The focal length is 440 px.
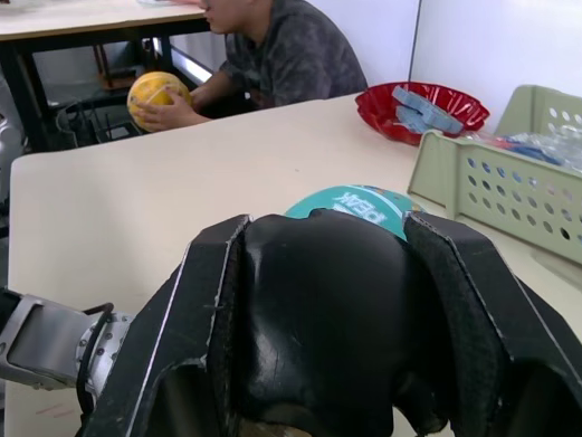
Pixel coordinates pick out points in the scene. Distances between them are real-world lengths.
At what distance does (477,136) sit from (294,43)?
59.3 centimetres

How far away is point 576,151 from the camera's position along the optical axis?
1.969ft

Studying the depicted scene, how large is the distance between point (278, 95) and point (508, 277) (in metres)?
1.129

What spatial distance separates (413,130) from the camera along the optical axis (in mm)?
756

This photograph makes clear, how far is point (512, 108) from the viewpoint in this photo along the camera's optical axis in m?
0.726

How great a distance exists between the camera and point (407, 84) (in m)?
0.914

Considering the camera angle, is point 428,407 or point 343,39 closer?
point 428,407

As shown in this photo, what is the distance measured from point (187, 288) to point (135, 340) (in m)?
0.010

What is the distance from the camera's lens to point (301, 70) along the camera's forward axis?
3.628ft

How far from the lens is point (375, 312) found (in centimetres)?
7.2

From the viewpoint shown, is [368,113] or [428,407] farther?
[368,113]

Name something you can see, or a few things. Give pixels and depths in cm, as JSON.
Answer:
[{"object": "yellow ball", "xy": [158, 100], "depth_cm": 123.2}]

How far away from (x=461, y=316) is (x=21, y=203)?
73.2cm

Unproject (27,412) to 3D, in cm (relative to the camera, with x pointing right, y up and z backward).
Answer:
(-23.3, -17.2, -38.1)

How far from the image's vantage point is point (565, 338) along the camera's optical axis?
0.061 m

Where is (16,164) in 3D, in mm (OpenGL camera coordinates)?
(-490, 95, -753)

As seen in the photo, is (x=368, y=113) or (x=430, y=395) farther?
(x=368, y=113)

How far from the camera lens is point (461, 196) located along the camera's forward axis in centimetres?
57.2
